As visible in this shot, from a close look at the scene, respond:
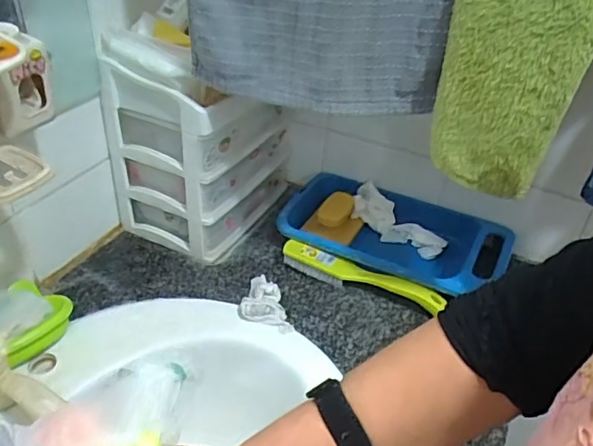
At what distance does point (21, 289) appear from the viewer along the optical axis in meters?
0.662

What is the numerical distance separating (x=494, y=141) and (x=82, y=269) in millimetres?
574

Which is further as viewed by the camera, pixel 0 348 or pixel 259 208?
pixel 259 208

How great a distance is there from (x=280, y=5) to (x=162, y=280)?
15.78 inches

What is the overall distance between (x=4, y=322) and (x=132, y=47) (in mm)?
351

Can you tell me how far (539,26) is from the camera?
42.0cm

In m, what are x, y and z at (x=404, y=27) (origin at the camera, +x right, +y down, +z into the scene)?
(0.101, -0.182, 0.505)

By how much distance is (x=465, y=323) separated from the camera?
0.347 m

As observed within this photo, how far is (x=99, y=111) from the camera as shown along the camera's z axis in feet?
2.389

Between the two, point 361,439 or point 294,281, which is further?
point 294,281

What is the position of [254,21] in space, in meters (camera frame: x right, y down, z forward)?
(-0.044, -0.212, 0.569)

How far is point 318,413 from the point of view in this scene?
0.369 m

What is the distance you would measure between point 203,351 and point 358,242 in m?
0.303

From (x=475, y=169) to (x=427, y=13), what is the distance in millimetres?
149

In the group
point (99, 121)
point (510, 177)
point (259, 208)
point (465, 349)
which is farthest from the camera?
point (259, 208)

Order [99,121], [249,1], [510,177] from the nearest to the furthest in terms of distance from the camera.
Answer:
[510,177]
[249,1]
[99,121]

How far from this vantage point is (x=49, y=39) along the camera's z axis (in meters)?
0.667

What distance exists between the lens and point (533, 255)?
80.0 centimetres

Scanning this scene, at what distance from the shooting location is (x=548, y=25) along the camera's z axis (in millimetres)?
417

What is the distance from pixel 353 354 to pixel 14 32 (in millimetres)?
502

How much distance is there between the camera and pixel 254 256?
0.802 meters

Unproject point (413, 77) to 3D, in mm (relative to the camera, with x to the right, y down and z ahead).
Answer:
(113, -141, 523)
